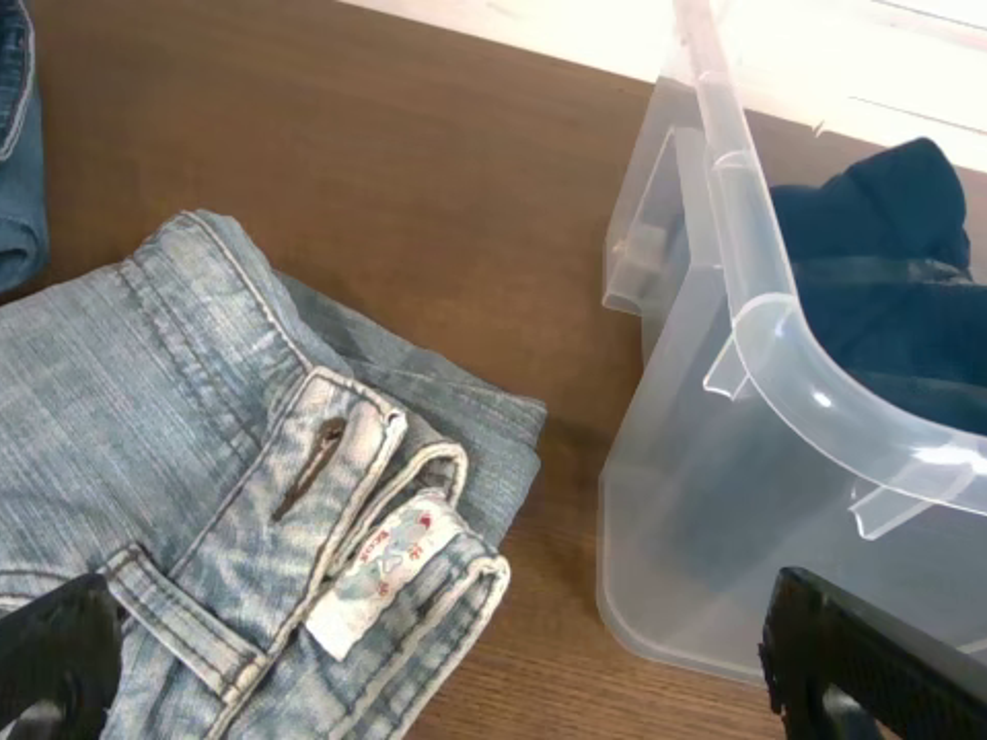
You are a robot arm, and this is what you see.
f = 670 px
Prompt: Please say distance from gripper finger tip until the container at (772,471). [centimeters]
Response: About 9.1 cm.

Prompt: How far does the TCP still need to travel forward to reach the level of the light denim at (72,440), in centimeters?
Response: About 9.1 cm.

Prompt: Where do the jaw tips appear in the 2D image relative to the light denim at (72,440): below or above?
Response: Below.

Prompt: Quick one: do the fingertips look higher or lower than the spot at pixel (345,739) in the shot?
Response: Higher.

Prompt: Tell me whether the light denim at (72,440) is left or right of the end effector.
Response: Left.

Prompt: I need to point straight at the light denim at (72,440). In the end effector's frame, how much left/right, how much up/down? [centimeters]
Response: Left: 10.6 cm, down: 2.9 cm.

